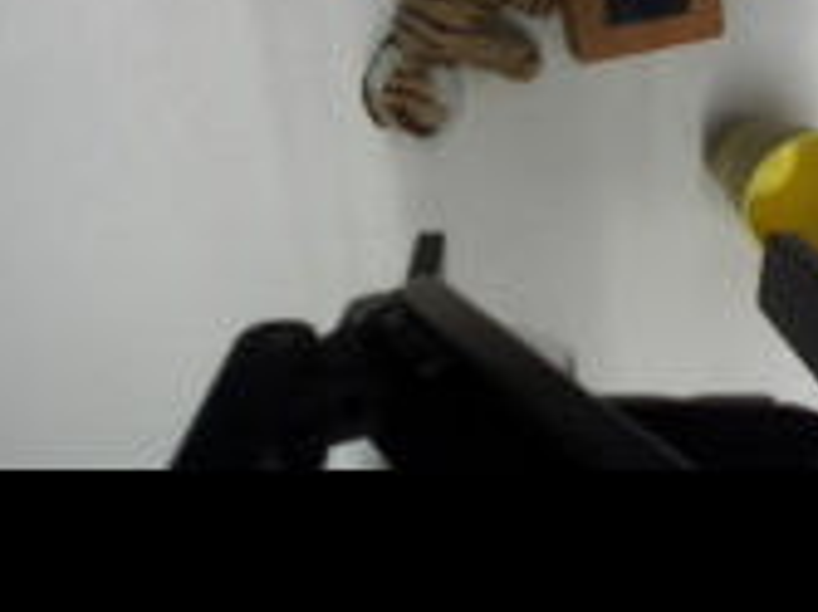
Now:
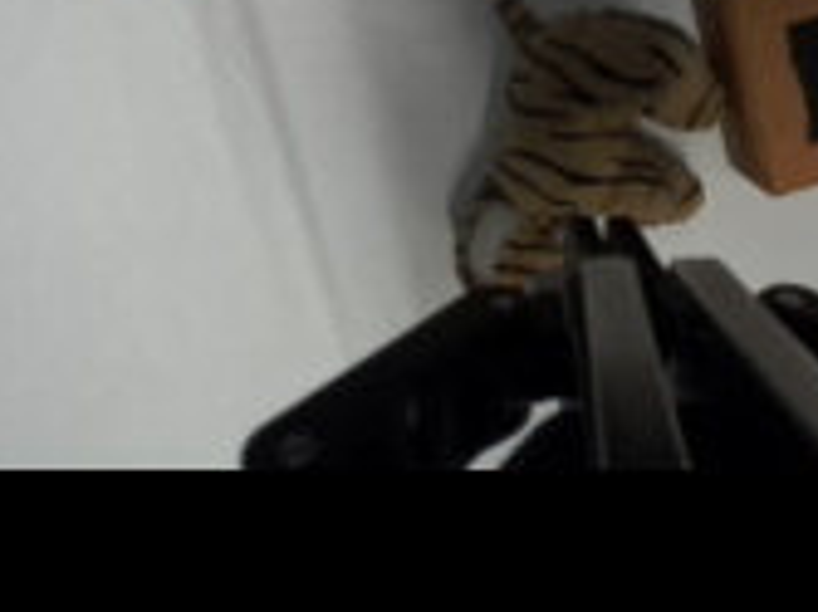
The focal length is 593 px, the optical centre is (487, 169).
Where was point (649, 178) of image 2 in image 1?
[488, 31]
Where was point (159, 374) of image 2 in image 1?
[138, 166]
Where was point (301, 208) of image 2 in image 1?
[255, 47]
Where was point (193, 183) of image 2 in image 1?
[176, 20]
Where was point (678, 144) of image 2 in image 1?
[531, 29]
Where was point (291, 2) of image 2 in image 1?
out of view
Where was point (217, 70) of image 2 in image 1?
out of view
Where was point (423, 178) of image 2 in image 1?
[347, 34]
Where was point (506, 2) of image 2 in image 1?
out of view
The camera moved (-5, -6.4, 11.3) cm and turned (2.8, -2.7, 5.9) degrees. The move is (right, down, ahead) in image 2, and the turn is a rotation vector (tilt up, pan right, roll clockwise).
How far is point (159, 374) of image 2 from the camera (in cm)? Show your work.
Same point in image 1: (138, 166)
Lens distortion: small
Without the rotation = (138, 166) rotated by (-2.8, 2.7, -5.9) degrees = (177, 228)
Disparity in y = 228 - 374 = -146 px
Pixels from centre = 228 - 169 = 59 px
Depth = (focal length * move down - pixels from centre * move ahead) / disparity = (593 * (-6.4) - 59 * 11.3) / (-146) = (-3795.2 - 666.7) / (-146) = -4461.9 / (-146) = 30.6 cm
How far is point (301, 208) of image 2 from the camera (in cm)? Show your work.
Same point in image 1: (255, 47)
Lens distortion: small
Without the rotation = (255, 47) rotated by (-2.8, 2.7, -5.9) degrees = (279, 101)
Disparity in y = 101 - 208 = -107 px
Pixels from centre = 101 - 169 = -68 px
Depth = (focal length * move down - pixels from centre * move ahead) / disparity = (593 * (-6.4) - (-68) * 11.3) / (-107) = (-3795.2 - (-768.4)) / (-107) = -3026.8 / (-107) = 28.3 cm
